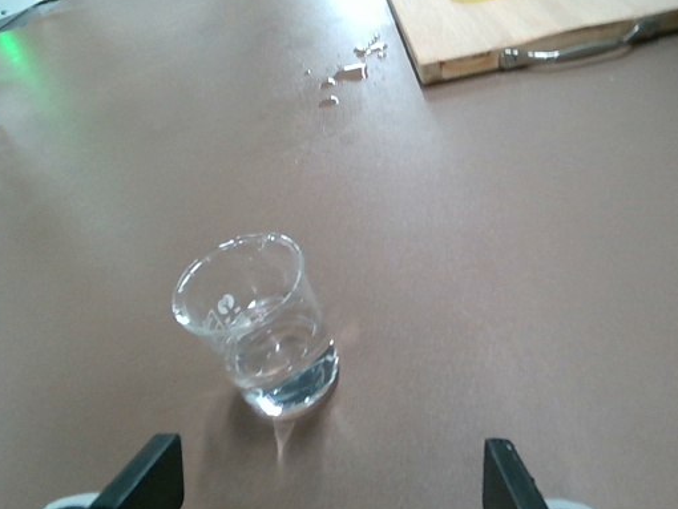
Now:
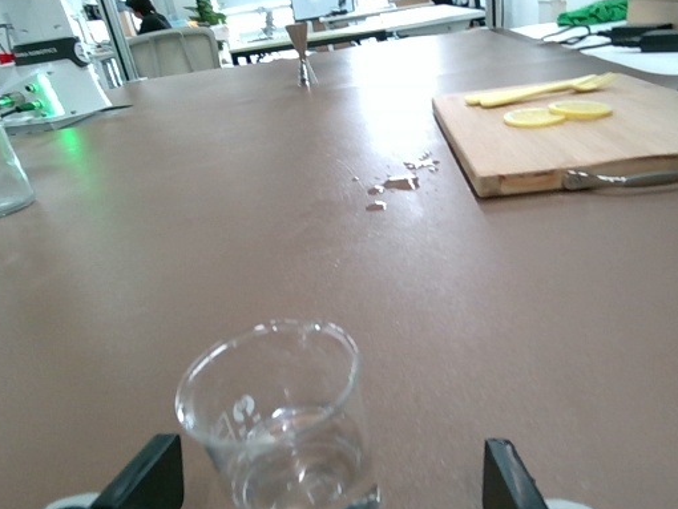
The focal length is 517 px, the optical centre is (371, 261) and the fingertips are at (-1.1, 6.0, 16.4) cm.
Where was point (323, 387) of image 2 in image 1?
[282, 281]
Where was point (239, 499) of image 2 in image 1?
[233, 367]
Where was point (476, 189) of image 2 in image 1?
[420, 76]
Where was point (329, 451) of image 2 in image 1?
[294, 326]
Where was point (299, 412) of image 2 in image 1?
[267, 302]
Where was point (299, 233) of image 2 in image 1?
[259, 137]
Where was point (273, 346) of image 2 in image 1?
[239, 255]
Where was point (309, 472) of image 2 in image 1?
[282, 343]
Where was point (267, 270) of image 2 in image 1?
[234, 177]
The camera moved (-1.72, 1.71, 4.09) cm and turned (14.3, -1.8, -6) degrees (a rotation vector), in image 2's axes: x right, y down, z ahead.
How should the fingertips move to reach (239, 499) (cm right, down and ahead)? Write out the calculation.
In image 1: (233, 367)
Lens distortion: small
With the camera's turn undone = (233, 367) rotated by (-14.3, 1.8, 6) degrees = (221, 494)
Shift in x = 221 - 239 = -18 px
Pixels from centre = 221 - 371 = -150 px
Depth = (focal length × move right - pixels from centre × move ahead) / shift = (517 × (-1.72) - (-150) × 4.09) / (-18) = (-889.24 - (-613.5)) / (-18) = -275.74 / (-18) = 15.3 cm
Right of the camera = (x - centre x) × depth / focal length = (239 - 371) × 15.3 / 517 = -3.9 cm
Down from the camera = (y - centre y) × depth / focal length = (499 - 261) × 15.3 / 517 = 7.0 cm
Offset = (right, down, depth) - fingertips = (-3.9, 7.0, 15.3) - (-1.1, 6.0, 16.4) = (-2.8, 1.0, -1.1) cm
Would the fingertips close on that exact spot? maybe
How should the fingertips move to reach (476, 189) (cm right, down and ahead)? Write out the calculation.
In image 1: (420, 76)
Lens distortion: small
With the camera's turn undone = (420, 76) rotated by (-14.3, 1.8, 6) degrees = (445, 218)
Shift in x = 445 - 476 = -31 px
Pixels from centre = 445 - 371 = 74 px
Depth = (focal length × move right - pixels from centre × move ahead) / shift = (517 × (-1.72) - 74 × 4.09) / (-31) = (-889.24 - 302.66) / (-31) = -1191.9 / (-31) = 38.4 cm
Right of the camera = (x - centre x) × depth / focal length = (476 - 371) × 38.4 / 517 = 7.8 cm
Down from the camera = (y - centre y) × depth / focal length = (189 - 261) × 38.4 / 517 = -5.3 cm
Offset = (right, down, depth) - fingertips = (7.8, -5.3, 38.4) - (-1.1, 6.0, 16.4) = (8.9, -11.3, 22.0) cm
Would the fingertips close on that exact spot? no
